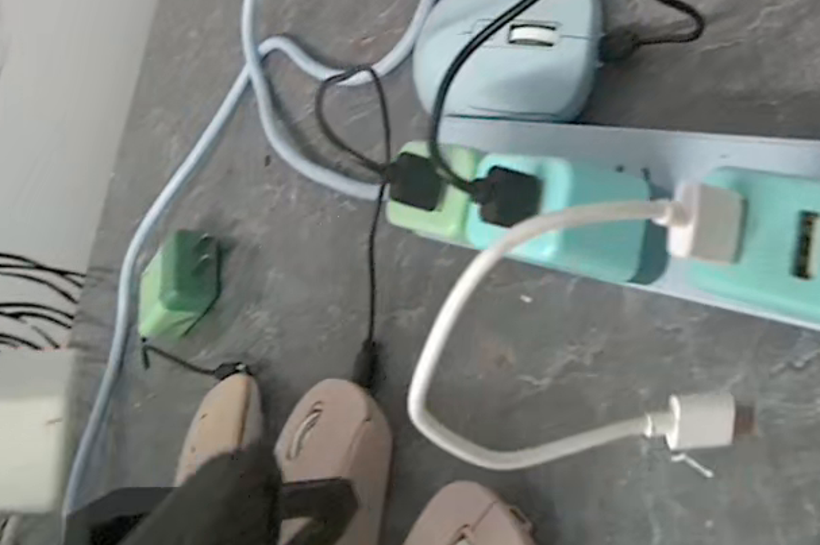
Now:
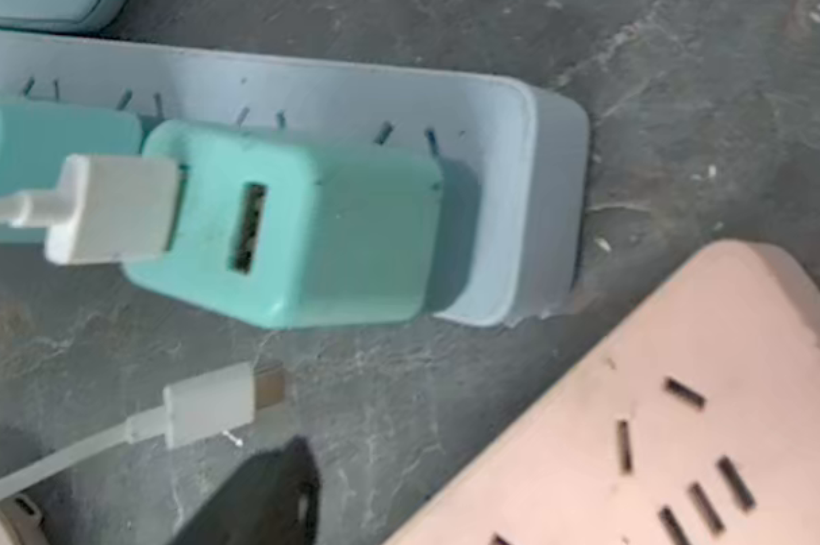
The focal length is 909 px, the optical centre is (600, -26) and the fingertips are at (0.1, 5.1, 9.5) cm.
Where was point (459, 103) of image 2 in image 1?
out of view
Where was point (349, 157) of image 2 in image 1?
out of view
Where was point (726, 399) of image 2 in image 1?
out of view
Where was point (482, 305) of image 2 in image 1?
out of view
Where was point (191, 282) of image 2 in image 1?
[756, 287]
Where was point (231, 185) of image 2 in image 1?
[787, 212]
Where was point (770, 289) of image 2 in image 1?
out of view
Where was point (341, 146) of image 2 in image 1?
out of view
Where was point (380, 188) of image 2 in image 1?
out of view
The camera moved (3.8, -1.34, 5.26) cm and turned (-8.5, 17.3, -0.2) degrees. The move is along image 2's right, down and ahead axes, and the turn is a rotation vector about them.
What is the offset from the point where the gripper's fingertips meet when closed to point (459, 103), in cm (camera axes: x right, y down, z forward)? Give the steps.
Match in image 1: out of view, so can't triangulate
Depth by eye ≈ 18.1 cm
Right of the camera ≈ -2.8 cm
Down from the camera ≈ 2.4 cm
Offset = (right, down, depth) - fingertips = (-2.8, 2.4, 18.1) - (0.1, 5.1, 9.5) = (-2.9, -2.7, 8.6) cm
Between the fingers? no
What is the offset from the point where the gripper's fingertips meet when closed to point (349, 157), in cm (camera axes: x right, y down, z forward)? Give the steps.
Match in image 1: out of view, so can't triangulate
Depth by eye ≈ 14.4 cm
Right of the camera ≈ -4.0 cm
Down from the camera ≈ 2.7 cm
Offset = (right, down, depth) - fingertips = (-4.0, 2.7, 14.4) - (0.1, 5.1, 9.5) = (-4.1, -2.4, 4.9) cm
Between the fingers? no
